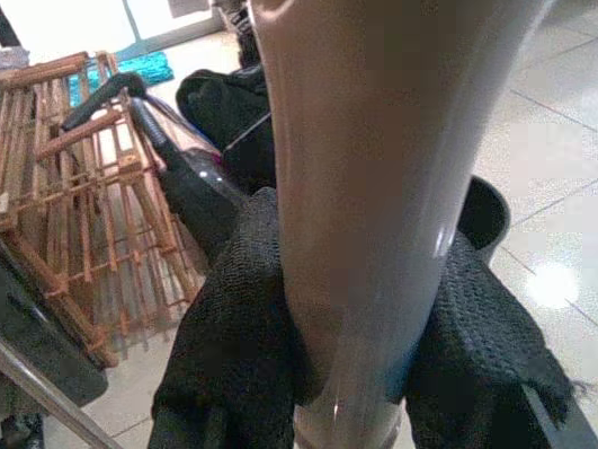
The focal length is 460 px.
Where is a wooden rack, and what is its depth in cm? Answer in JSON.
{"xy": [92, 274], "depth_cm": 82.2}
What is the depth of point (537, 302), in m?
0.910
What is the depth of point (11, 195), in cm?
71.6
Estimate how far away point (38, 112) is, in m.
0.898
